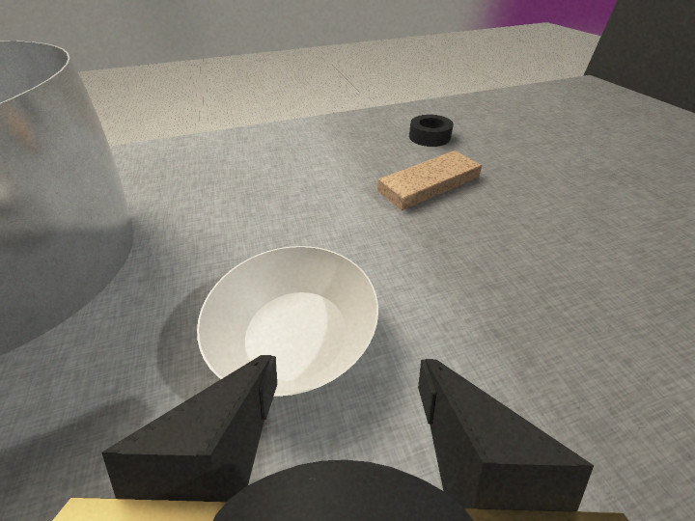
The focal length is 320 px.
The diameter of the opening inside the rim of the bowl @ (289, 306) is 11 cm.
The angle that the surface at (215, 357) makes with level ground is 59 degrees.
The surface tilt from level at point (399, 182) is 0 degrees.
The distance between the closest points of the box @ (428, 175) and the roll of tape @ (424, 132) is 4 cm.
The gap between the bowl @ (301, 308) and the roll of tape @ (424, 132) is 25 cm.
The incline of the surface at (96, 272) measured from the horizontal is 75 degrees.
